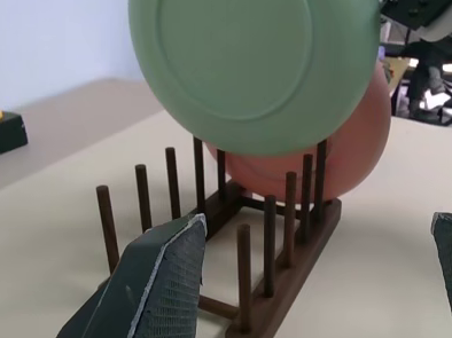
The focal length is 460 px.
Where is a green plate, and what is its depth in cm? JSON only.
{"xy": [256, 13], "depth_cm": 27.2}
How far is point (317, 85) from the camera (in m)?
0.282
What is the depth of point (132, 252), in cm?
7.8
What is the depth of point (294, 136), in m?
0.315
